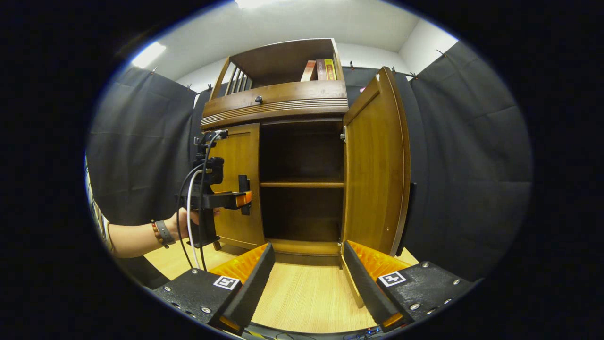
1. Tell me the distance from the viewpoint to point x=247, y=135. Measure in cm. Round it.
48
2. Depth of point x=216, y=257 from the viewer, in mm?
493
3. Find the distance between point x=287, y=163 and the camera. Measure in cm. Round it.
85
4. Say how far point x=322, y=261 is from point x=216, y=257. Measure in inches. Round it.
19
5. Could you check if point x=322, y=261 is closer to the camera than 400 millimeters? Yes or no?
no
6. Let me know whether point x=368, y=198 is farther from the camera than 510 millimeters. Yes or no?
no
